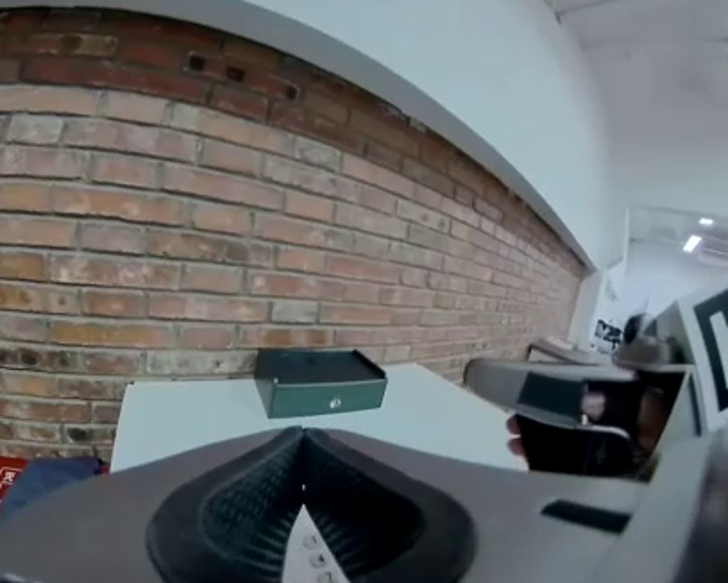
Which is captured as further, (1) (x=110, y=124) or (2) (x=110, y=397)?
(2) (x=110, y=397)

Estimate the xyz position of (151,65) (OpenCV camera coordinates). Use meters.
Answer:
(-0.350, -0.414, 0.299)

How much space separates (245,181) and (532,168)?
967 mm

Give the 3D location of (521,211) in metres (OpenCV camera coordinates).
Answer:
(0.738, -0.362, 1.199)

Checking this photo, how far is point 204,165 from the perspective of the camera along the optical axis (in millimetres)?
405

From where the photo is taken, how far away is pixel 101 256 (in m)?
0.321

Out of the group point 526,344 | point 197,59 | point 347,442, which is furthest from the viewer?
point 526,344

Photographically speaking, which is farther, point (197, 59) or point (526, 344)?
point (526, 344)

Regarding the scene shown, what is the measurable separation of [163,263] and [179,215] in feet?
0.304

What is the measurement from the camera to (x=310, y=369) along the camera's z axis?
0.515 metres

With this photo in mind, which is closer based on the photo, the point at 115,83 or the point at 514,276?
the point at 115,83

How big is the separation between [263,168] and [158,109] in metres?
0.226

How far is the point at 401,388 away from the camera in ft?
2.241

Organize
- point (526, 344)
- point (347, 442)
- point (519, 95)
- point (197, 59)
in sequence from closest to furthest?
point (347, 442), point (197, 59), point (519, 95), point (526, 344)

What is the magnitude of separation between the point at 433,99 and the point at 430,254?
42.9 cm

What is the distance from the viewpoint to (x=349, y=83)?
0.549 m

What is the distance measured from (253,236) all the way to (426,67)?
0.529 meters

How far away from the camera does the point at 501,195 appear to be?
105.3 cm

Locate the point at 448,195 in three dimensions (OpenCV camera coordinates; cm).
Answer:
(26.9, -29.6, 83.3)

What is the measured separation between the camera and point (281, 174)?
0.500 meters

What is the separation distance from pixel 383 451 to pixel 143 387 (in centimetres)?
52.4

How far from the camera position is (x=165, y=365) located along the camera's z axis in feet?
1.384

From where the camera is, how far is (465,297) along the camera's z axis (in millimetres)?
1011
